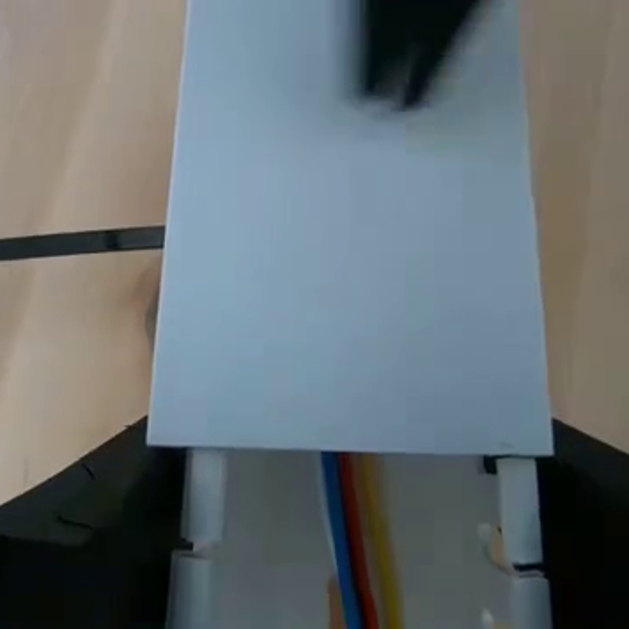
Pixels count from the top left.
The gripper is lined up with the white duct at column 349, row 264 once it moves 0.3 centimeters to the left and 3.5 centimeters up.
